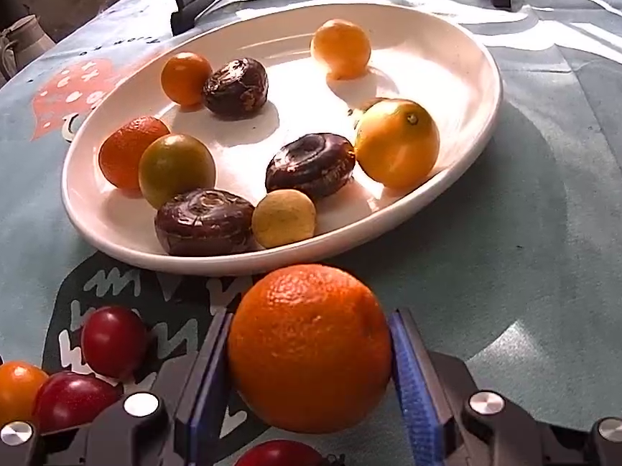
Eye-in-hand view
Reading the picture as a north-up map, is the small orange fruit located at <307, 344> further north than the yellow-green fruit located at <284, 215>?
no
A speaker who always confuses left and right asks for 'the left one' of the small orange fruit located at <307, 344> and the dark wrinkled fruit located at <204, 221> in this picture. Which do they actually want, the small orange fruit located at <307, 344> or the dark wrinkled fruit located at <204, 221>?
the small orange fruit
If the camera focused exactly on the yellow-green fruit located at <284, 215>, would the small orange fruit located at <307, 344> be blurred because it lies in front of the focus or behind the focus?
in front of the focus
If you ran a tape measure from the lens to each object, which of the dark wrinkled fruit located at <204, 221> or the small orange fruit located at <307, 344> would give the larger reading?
the dark wrinkled fruit
